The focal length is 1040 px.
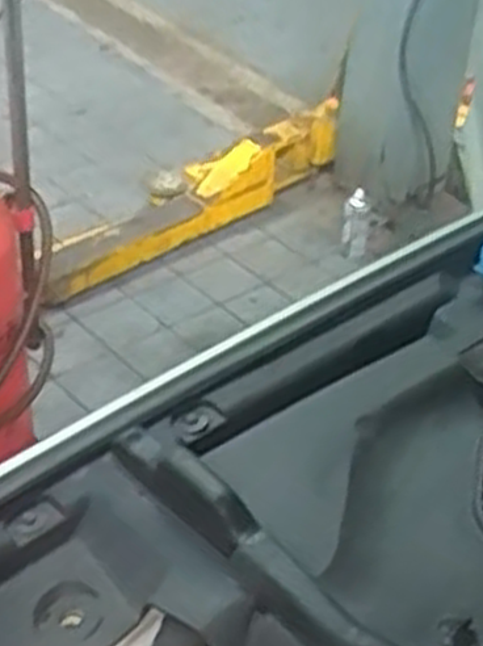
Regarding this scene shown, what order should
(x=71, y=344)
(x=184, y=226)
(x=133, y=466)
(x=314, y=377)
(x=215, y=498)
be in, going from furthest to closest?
(x=184, y=226) → (x=71, y=344) → (x=314, y=377) → (x=133, y=466) → (x=215, y=498)

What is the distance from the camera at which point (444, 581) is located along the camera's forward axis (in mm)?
532

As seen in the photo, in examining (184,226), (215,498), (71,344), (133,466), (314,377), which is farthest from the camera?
(184,226)

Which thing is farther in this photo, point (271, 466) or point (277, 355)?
point (277, 355)

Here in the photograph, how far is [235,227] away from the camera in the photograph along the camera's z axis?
2870 mm

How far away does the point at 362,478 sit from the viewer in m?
0.585

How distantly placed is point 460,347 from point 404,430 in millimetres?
87

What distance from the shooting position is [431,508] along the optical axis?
0.575m

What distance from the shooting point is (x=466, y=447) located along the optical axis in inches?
24.32

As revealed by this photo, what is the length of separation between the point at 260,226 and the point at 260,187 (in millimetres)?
159

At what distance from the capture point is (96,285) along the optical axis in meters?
2.579

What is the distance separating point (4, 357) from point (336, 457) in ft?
3.757

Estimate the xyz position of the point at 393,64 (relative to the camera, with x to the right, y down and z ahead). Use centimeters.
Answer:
(41.3, -70.1, 283.3)

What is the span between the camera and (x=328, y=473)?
22.91 inches

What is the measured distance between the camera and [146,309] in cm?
252.4

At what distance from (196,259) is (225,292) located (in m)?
0.160

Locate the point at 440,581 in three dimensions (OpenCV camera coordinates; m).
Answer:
(0.103, 0.133, 0.531)

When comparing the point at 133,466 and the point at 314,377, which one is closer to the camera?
the point at 133,466

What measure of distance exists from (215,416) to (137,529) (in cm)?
9.0

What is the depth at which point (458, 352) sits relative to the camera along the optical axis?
2.216 ft

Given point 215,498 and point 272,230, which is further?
point 272,230

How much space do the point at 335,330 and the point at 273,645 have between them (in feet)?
0.820

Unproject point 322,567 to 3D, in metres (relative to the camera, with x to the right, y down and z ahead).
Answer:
(0.041, 0.125, 0.525)
